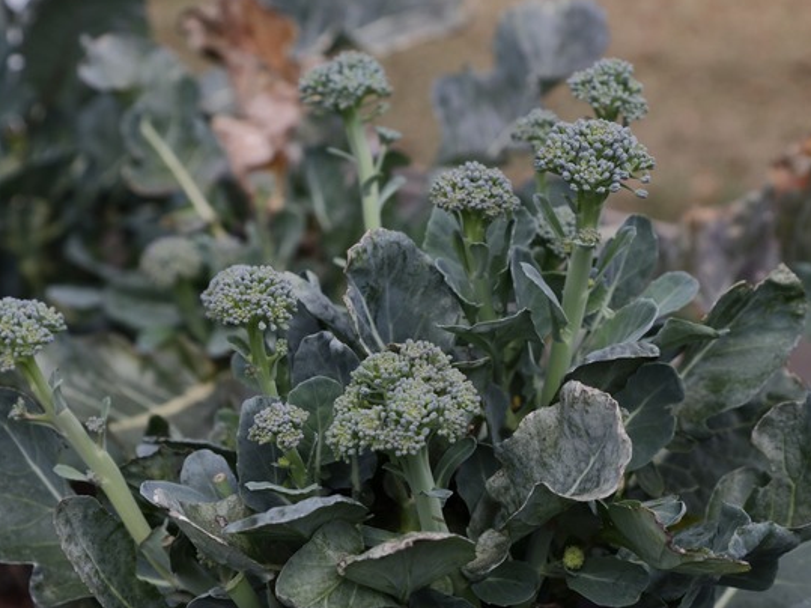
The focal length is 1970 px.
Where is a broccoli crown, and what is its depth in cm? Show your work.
Pixel: (402, 402)
Opposite edges: (327, 431), (468, 381)
Span in pixels = √((468 − 327)² + (431 − 381)²) = 150 px
True span ≈ 5.9 cm
Depth = focal length × true span ÷ span in pixels = 1970 × 5.9 ÷ 150 = 77.5 cm
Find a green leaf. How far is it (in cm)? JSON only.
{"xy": [2, 482], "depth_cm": 87.8}
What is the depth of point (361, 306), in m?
0.84
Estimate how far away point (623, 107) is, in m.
0.85
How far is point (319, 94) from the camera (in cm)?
91.8
